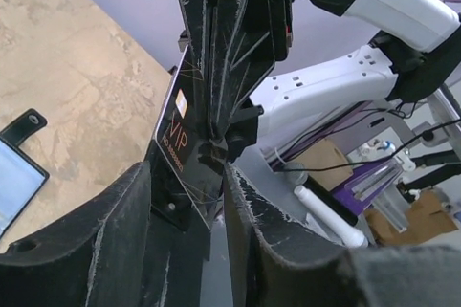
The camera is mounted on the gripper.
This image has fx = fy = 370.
the dark credit card near column 196, row 160 distance (gripper tips) (centimeters) = 3.1
